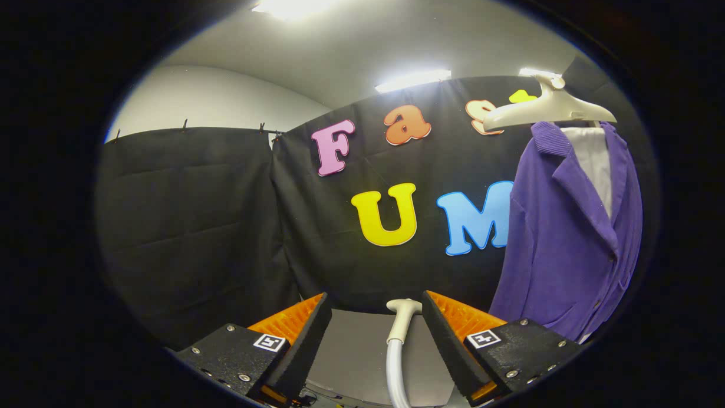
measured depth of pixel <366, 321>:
41.1 cm
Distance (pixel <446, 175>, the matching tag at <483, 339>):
80.3 cm
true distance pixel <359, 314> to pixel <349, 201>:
63.1 cm
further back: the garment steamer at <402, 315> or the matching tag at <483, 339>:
The garment steamer
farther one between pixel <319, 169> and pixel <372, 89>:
Pixel <372, 89>
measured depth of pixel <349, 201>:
96.4 cm
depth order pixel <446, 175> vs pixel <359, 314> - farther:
Pixel <446, 175>
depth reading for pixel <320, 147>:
99.6 cm
